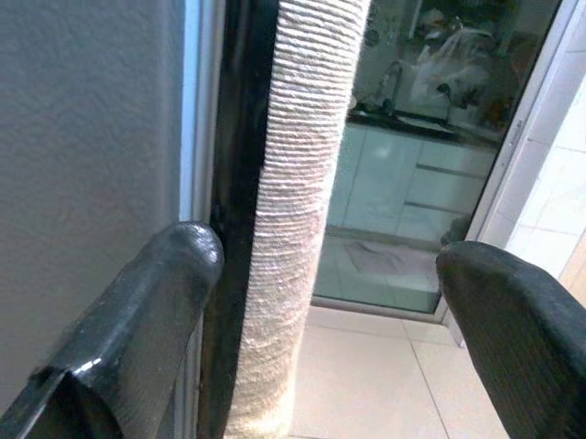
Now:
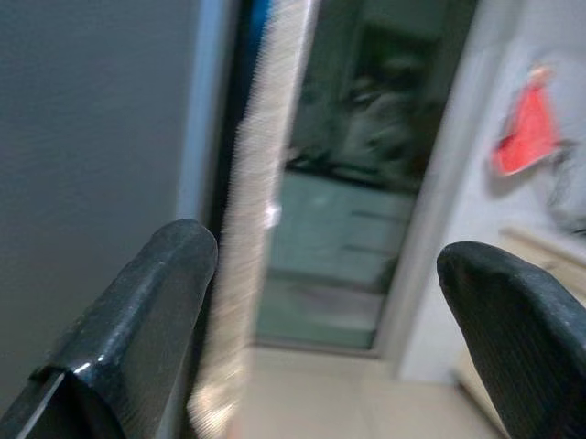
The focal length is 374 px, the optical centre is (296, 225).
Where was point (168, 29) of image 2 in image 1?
out of view
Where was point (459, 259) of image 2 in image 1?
on the gripper
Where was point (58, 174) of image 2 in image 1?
out of view
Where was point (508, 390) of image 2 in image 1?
on the gripper
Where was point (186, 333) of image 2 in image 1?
on the gripper
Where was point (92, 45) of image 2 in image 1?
out of view
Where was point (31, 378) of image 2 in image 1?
on the gripper
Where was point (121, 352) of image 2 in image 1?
on the gripper
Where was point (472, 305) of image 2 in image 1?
on the gripper
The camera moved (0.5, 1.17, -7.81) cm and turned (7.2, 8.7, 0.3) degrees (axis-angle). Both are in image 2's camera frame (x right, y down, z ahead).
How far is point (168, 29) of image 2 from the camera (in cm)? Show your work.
Same point in image 1: out of view, so can't triangulate
Estimated depth: about 14.3 cm
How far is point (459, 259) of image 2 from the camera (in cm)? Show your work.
Same point in image 1: it moves with the camera, so can't triangulate
Estimated depth: about 9.1 cm
